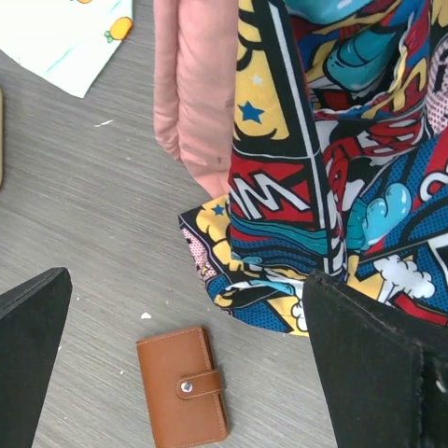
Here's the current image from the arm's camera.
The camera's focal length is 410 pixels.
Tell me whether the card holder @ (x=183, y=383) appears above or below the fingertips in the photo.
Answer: below
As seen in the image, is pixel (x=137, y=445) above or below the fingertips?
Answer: below
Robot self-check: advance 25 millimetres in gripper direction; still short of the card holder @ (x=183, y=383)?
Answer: yes
